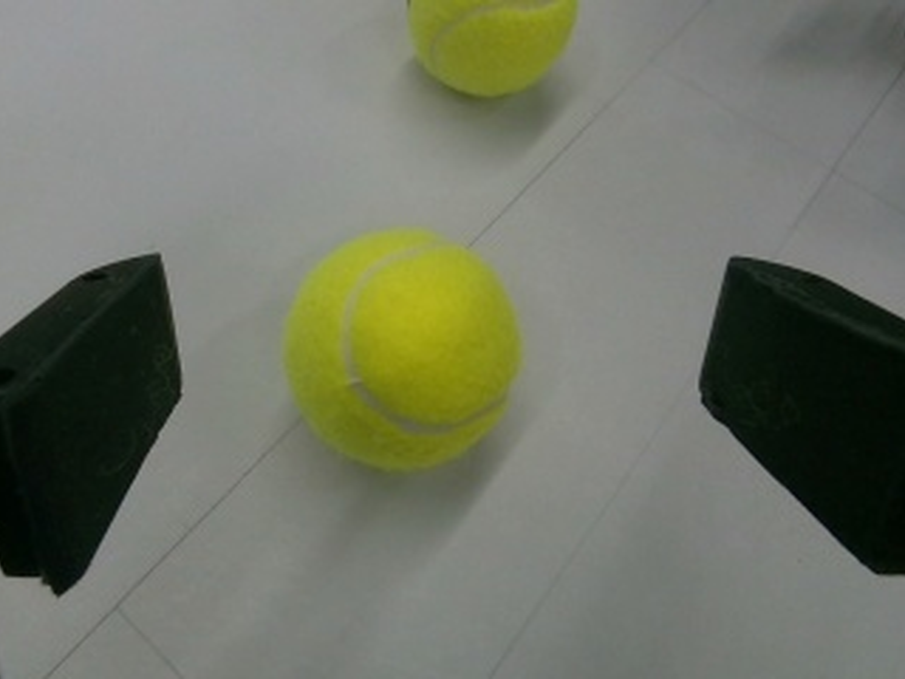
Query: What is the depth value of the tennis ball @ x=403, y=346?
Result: 0.145 m
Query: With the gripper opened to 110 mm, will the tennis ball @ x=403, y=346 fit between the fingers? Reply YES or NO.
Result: YES
